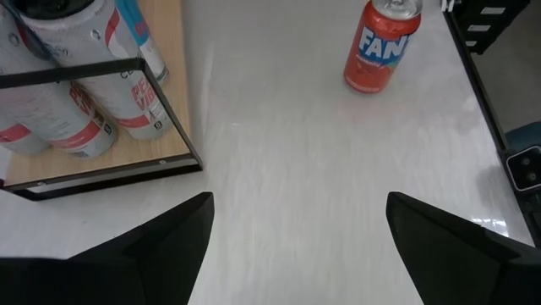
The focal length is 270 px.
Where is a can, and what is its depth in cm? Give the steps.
Position in the image: (390, 22)
Opposite edges: (356, 33), (404, 51)
Size in the image = √((404 − 356)² + (51 − 33)²) = 51 px
True size ≈ 6.0 cm
Distance from the camera = focal length × true size / size in the image = 270 × 6.0 / 51 = 31.8 cm
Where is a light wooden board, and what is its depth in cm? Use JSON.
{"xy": [53, 163], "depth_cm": 29.0}
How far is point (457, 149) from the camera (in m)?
0.35
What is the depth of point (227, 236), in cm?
30.4
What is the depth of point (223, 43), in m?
0.43
